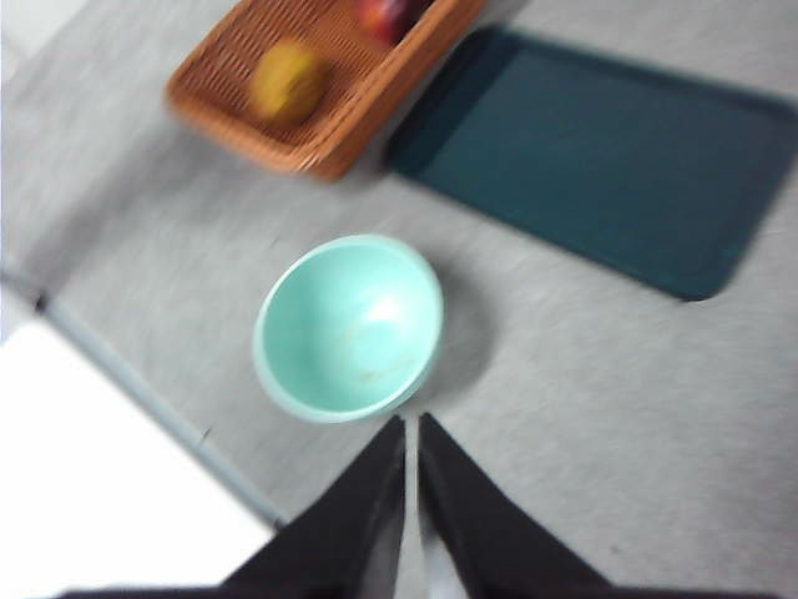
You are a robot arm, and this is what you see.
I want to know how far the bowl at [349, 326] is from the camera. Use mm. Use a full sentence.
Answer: The distance between the lens and the bowl at [349, 326] is 402 millimetres.
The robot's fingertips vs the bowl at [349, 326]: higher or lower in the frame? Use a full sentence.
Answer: The robot's fingertips are lower in the frame.
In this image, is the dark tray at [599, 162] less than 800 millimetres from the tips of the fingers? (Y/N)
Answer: Y
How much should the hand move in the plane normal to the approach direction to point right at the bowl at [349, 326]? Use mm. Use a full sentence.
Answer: To line the gripper up with the bowl at [349, 326] in its own frame, it should move 43 millimetres to the left and 92 millimetres down.
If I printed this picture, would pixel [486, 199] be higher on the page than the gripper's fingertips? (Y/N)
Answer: Y.
